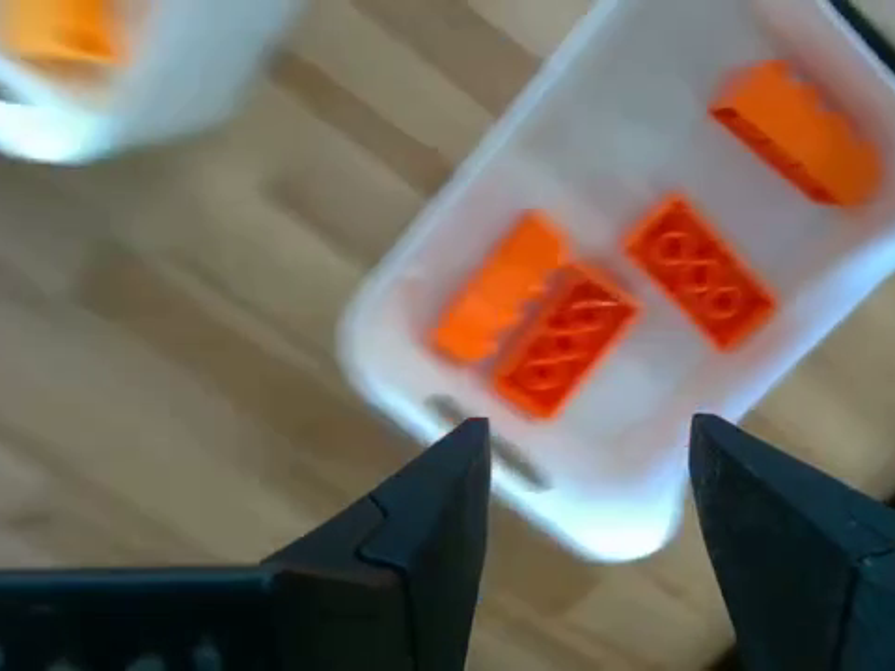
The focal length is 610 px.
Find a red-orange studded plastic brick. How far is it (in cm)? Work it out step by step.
Location: (683, 254)
Edges: (647, 215), (755, 331)
Span in the image = √((755 - 647)² + (331 - 215)²) = 158 px
Actual span ≈ 6.7 cm
Depth = focal length × actual span / span in the image = 610 × 6.7 / 158 = 25.9 cm
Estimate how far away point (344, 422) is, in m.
0.29
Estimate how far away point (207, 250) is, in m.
0.26
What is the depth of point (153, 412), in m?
0.29
